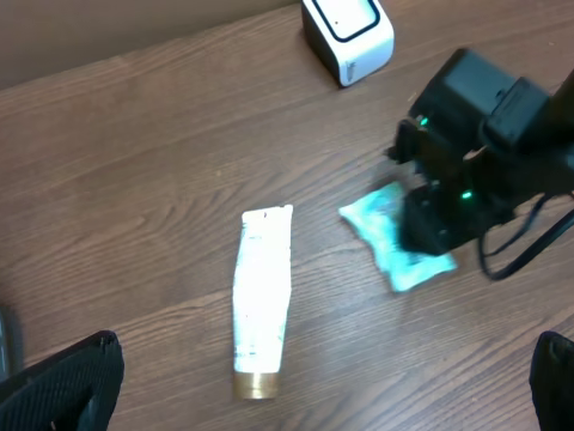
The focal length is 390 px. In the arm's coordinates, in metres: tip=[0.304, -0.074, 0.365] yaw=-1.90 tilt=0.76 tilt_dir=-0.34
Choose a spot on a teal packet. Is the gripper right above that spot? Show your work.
Teal packet: at (373, 213)
Where the gripper would land: (314, 342)
Error right in the picture ≈ 0.074 m
Error up in the picture ≈ 0.157 m
Picture right, in the arm's axes = (cos(yaw), sin(yaw)) = (cos(-1.90), sin(-1.90)) = (-0.323, -0.946)
Picture up, in the arm's axes = (-sin(yaw), cos(yaw)) = (0.946, -0.323)
Move = error right × picture right + error up × picture up = 0.074 × (-0.323, -0.946) + 0.157 × (0.946, -0.323) = (0.125, -0.121) m
Target = tip + move = (0.304, -0.074) + (0.125, -0.121) = (0.429, -0.195) m
Length of the move = √(0.125² + (-0.121)²) = 0.174 m
Lined up (within 0.02 m)? 0.174 ≥ 0.02, so no
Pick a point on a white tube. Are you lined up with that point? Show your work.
White tube: at (262, 273)
Where the gripper would land: (314, 342)
Error right in the picture ≈ -0.059 m
Error up in the picture ≈ 0.075 m
Picture right, in the arm's axes = (cos(yaw), sin(yaw)) = (cos(-1.90), sin(-1.90)) = (-0.323, -0.946)
Picture up, in the arm's axes = (-sin(yaw), cos(yaw)) = (0.946, -0.323)
Move = error right × picture right + error up × picture up = -0.059 × (-0.323, -0.946) + 0.075 × (0.946, -0.323) = (0.090, 0.032) m
Target = tip + move = (0.304, -0.074) + (0.090, 0.032) = (0.394, -0.042) m
Length of the move = √(0.090² + 0.032²) = 0.096 m
Lined up (within 0.02 m)? 0.096 ≥ 0.02, so no
